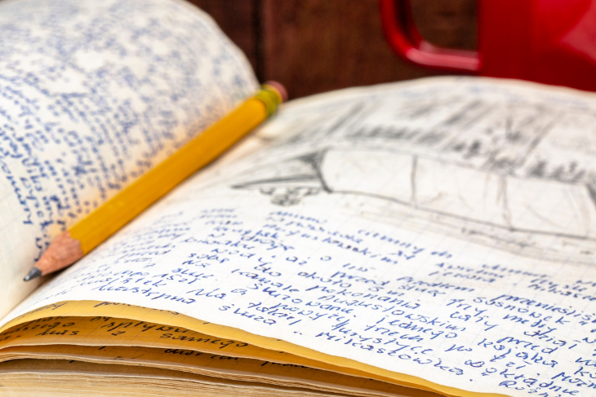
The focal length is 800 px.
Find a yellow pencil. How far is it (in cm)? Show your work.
Position in the image: (157, 183)
Endpoints: (23, 280), (284, 89)
Size in pixels = sqrt((284 - 23)^2 + (280 - 89)^2) = 323 px
True size: about 9.2 cm
Depth = focal length * true size / size in pixels = 800 * 9.2 / 323 = 22.8 cm
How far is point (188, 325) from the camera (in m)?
0.157
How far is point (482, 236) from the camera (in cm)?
19.6
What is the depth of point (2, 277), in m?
0.184
